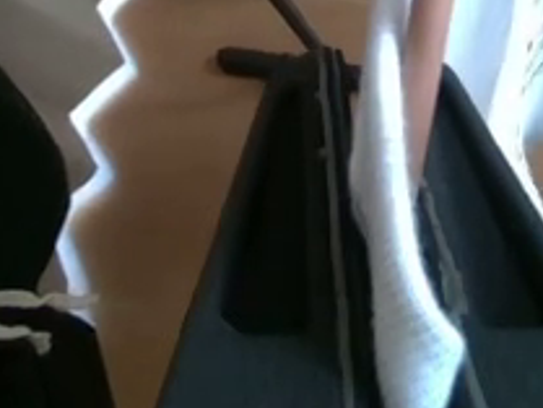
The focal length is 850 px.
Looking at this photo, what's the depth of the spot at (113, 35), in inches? Maybe 56.5 inches.
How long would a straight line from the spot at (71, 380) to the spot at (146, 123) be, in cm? roughly 93.1 centimeters
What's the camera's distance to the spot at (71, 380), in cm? I'd estimate 55.8 centimeters.
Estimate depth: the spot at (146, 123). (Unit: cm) Estimated at 144.9 centimeters.
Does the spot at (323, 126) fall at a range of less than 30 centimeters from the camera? Yes
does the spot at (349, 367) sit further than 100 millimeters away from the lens No
